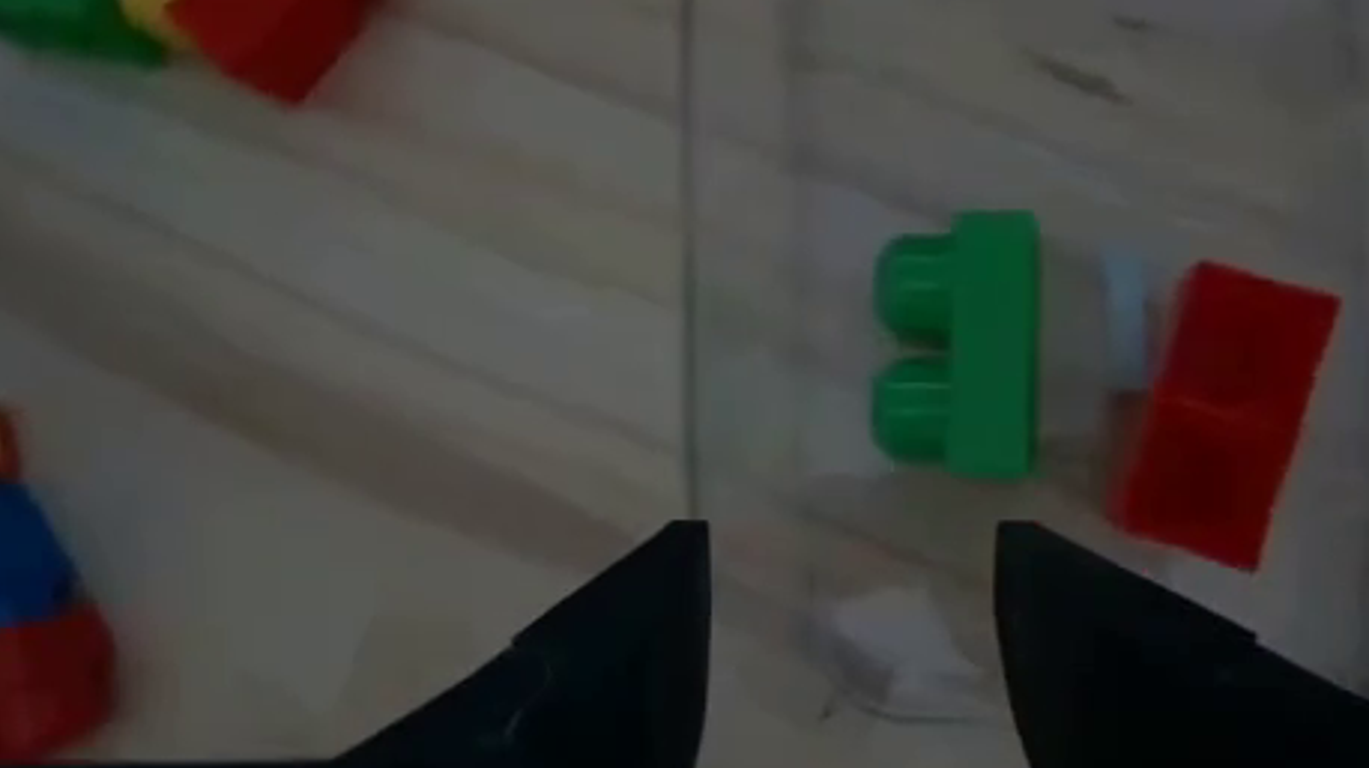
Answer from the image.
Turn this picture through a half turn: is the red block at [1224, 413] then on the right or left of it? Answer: left
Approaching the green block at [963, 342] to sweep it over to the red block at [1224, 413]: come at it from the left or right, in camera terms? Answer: left
